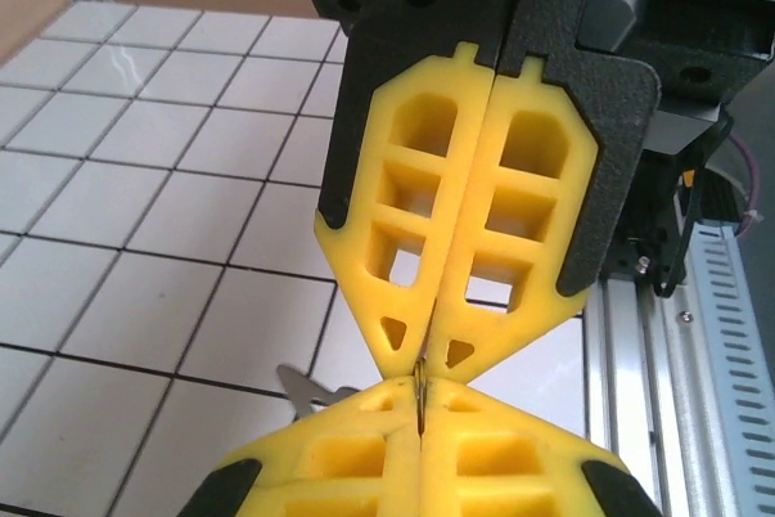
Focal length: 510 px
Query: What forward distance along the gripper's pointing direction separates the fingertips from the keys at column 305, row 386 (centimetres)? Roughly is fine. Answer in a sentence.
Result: Moving straight along its axis, the tool tip reaches the level of the keys at column 305, row 386 after 21 cm.
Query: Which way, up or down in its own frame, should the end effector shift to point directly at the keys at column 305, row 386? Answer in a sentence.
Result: For pointing at the keys at column 305, row 386, the required vertical shift in the gripper's frame is down.
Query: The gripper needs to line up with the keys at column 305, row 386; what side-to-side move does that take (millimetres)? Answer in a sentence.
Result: Seen from the wrist camera, the keys at column 305, row 386 is offset from the fingertips by 78 mm left.
